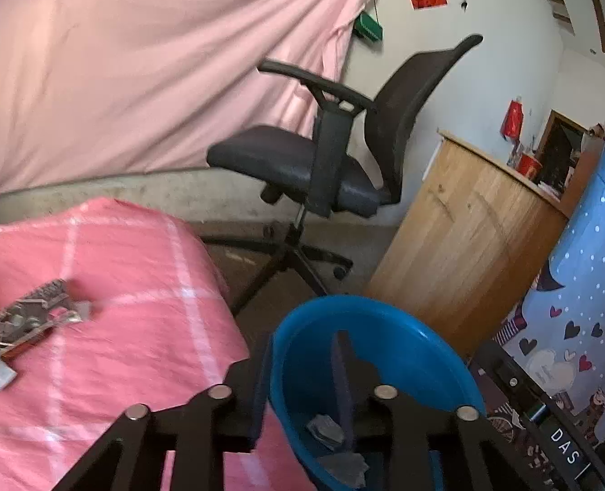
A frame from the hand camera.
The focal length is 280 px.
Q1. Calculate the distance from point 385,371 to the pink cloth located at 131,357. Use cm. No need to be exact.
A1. 34 centimeters

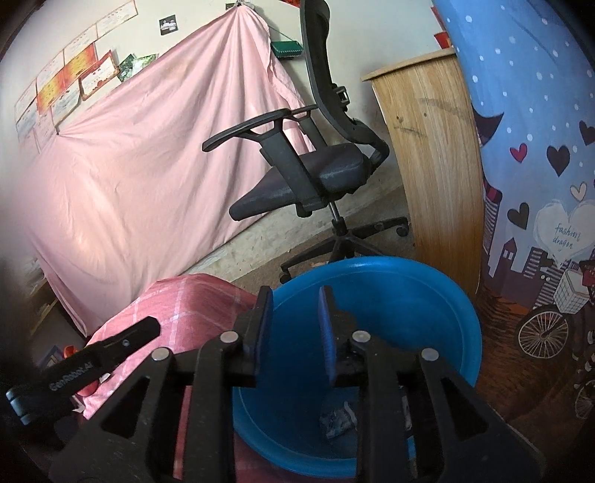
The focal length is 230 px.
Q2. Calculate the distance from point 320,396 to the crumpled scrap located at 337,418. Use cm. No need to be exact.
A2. 5 centimeters

